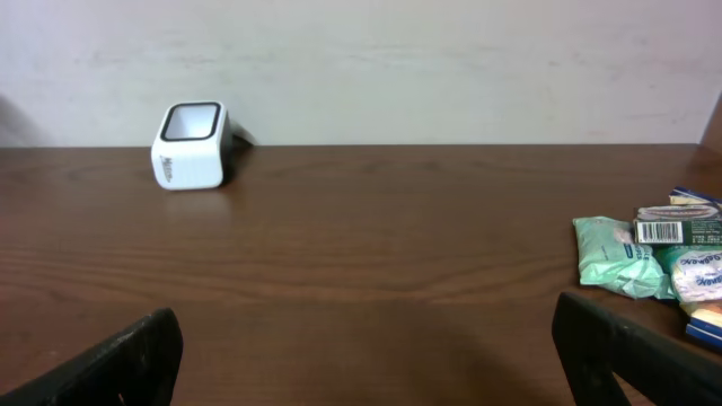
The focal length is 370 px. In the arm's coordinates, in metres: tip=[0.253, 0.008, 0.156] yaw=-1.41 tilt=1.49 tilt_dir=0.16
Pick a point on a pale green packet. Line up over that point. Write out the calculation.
Pale green packet: pixel (621, 268)
Where the gripper would land: below the picture
Gap right in the picture ≈ 0.227 m
Gap up in the picture ≈ 0.180 m
Picture right, in the arm's axes = (cos(yaw), sin(yaw)) = (cos(-1.41), sin(-1.41)) = (0.160, -0.987)
Picture up, in the arm's axes = (-sin(yaw), cos(yaw)) = (0.987, 0.160)
Move = gap right * picture right + gap up * picture up = 0.227 * (0.160, -0.987) + 0.180 * (0.987, 0.160) = (0.214, -0.195) m
Goal = tip + move = (0.253, 0.008) + (0.214, -0.195) = (0.467, -0.187) m
Distance to move = sqrt(0.214^2 + (-0.195)^2) = 0.290 m
Lined up before moving (within 0.02 m)? 0.290 >= 0.02, so no
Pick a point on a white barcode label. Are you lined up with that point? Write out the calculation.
White barcode label: pixel (656, 232)
Where the gripper would land: below the picture
Gap right in the picture ≈ 0.269 m
Gap up in the picture ≈ 0.207 m
Picture right, in the arm's axes = (cos(yaw), sin(yaw)) = (cos(-1.41), sin(-1.41)) = (0.160, -0.987)
Picture up, in the arm's axes = (-sin(yaw), cos(yaw)) = (0.987, 0.160)
Move = gap right * picture right + gap up * picture up = 0.269 * (0.160, -0.987) + 0.207 * (0.987, 0.160) = (0.247, -0.232) m
Goal = tip + move = (0.253, 0.008) + (0.247, -0.232) = (0.500, -0.224) m
Distance to move = sqrt(0.247^2 + (-0.232)^2) = 0.339 m
Lined up (within 0.02 m)? 0.339 >= 0.02, so no
